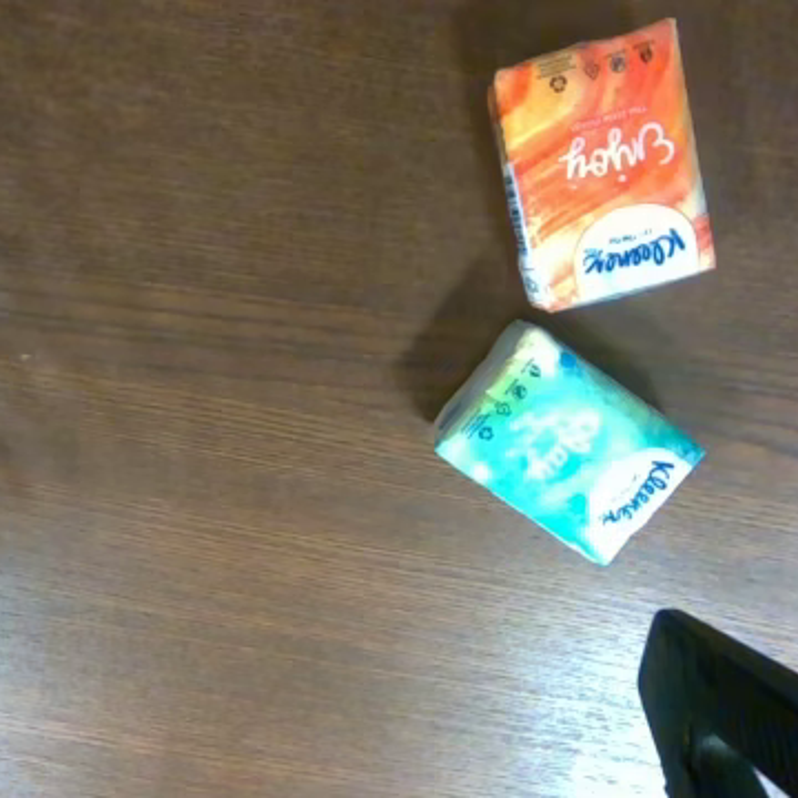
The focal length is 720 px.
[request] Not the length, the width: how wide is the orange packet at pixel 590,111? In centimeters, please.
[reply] Just about 5.5 centimetres.
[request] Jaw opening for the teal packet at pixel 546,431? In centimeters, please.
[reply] Approximately 5.2 centimetres.
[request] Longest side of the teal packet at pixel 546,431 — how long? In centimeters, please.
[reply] Looks like 7.5 centimetres.
